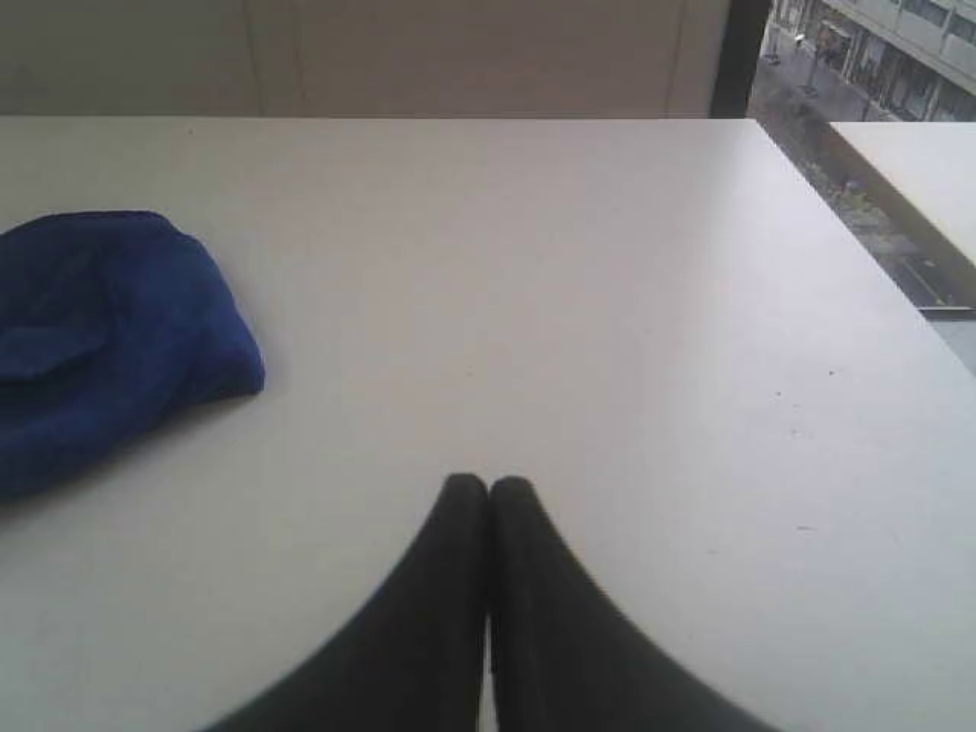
Say the depth of the blue towel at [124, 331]. Reply in plain English.
379 mm or so.

Find the left/right offset of the blue towel relative to the tips of the gripper. Reply in plain English.
Close to 178 mm to the left.

